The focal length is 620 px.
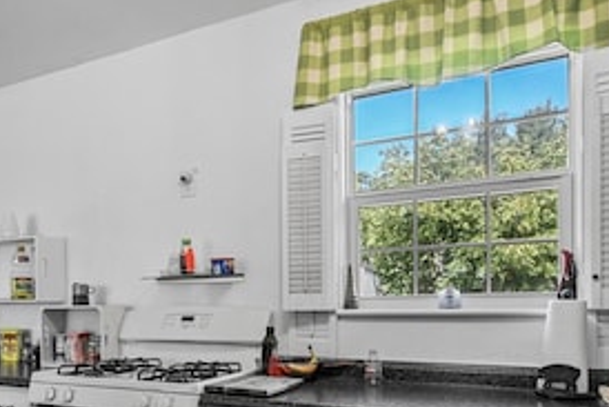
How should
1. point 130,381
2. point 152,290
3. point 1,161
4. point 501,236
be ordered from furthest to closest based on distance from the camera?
point 1,161 > point 152,290 > point 501,236 > point 130,381

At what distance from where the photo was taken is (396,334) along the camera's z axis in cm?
253

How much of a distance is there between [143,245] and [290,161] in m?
0.93

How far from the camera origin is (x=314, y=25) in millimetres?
2834

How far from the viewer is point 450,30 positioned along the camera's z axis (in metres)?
2.61

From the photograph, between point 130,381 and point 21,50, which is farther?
point 21,50

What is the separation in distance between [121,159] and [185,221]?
55 cm

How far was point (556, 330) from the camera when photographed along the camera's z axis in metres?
2.18

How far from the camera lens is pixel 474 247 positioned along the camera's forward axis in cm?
262

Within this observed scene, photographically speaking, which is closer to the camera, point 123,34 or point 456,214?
point 456,214

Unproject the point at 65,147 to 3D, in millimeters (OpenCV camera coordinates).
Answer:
(-1376, -316, 3446)

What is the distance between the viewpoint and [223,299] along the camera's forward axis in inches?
114

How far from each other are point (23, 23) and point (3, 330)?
1.69 m

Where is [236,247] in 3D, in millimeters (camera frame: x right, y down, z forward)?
(-331, 217, 2900)

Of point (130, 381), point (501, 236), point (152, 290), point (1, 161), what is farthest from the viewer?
point (1, 161)

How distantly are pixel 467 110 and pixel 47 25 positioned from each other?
196cm

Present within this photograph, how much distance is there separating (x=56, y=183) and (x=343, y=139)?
1709 millimetres

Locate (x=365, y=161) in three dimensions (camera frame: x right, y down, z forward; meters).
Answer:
(0.24, -0.16, 2.81)

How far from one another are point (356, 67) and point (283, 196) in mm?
598

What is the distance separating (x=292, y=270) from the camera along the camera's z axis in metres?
2.69

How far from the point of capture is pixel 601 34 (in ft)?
7.91

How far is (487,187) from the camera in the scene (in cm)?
261

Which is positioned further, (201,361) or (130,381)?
(201,361)
